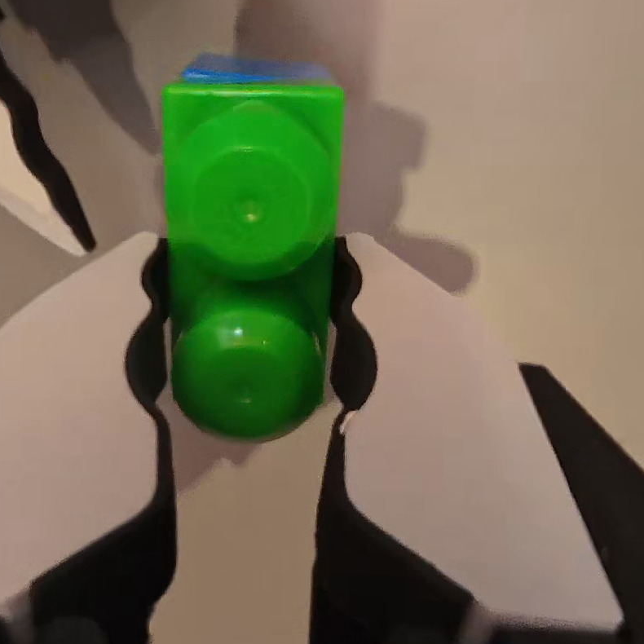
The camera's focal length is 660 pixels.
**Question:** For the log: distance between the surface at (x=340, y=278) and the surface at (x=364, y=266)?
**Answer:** 0.009 metres

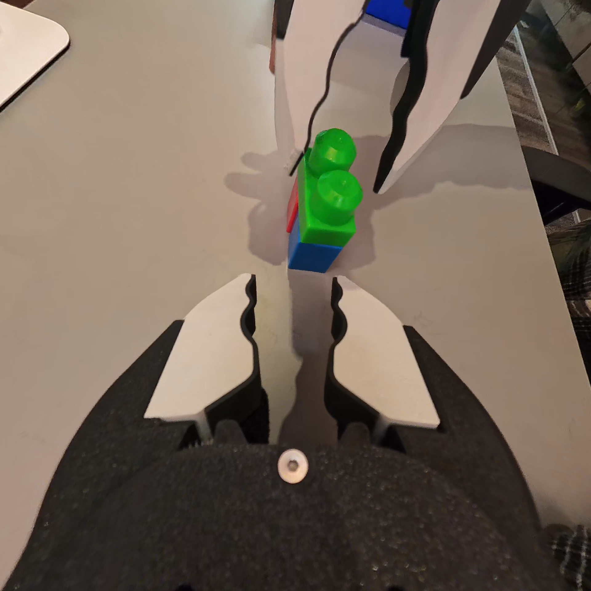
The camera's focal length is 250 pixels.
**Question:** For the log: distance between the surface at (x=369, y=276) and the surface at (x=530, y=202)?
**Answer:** 0.255 metres

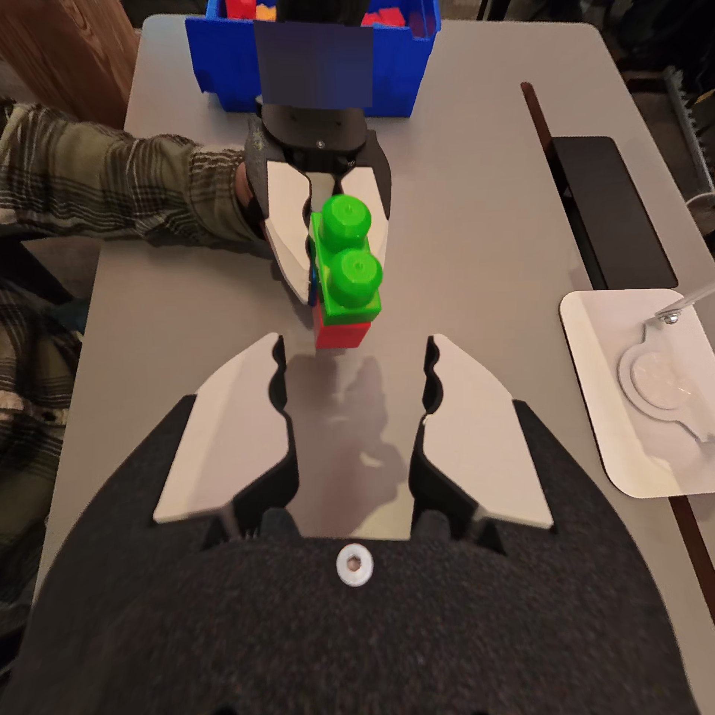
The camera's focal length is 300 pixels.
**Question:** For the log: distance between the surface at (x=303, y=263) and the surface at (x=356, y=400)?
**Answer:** 0.165 metres

